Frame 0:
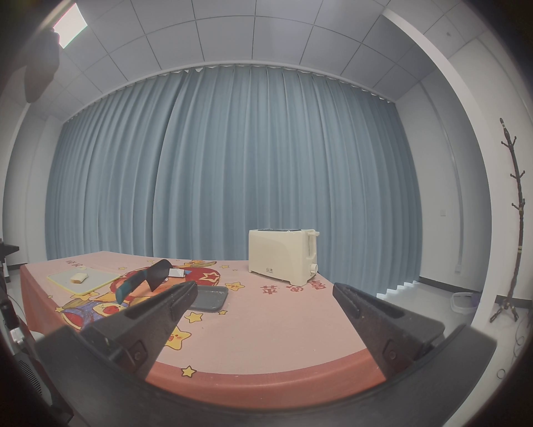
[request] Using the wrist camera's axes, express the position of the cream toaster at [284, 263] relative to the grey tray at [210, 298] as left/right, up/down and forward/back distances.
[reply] 18.7 cm to the right, then 5.4 cm up, then 11.3 cm forward
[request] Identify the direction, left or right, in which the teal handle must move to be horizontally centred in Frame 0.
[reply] Right
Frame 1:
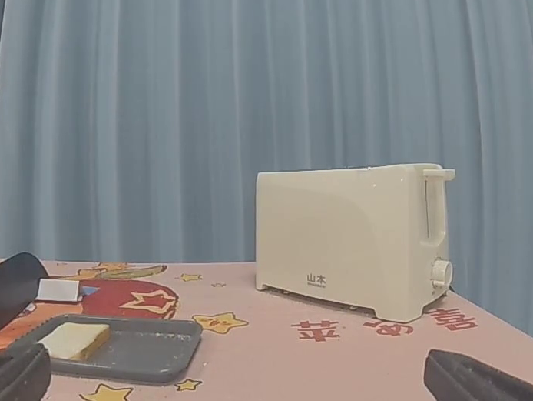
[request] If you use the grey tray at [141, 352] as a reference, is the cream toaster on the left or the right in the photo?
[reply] Right
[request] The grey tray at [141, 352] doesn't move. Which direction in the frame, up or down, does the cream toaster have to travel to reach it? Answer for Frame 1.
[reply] Down
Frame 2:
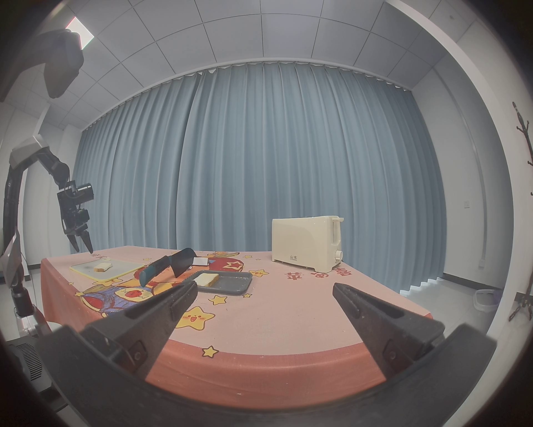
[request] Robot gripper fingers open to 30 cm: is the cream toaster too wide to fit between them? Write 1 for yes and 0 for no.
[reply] 0
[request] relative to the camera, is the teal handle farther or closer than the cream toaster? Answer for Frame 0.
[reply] Closer
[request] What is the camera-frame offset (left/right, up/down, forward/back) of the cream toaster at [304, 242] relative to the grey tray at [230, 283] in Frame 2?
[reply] 20.0 cm to the right, then 8.2 cm up, then 10.0 cm forward
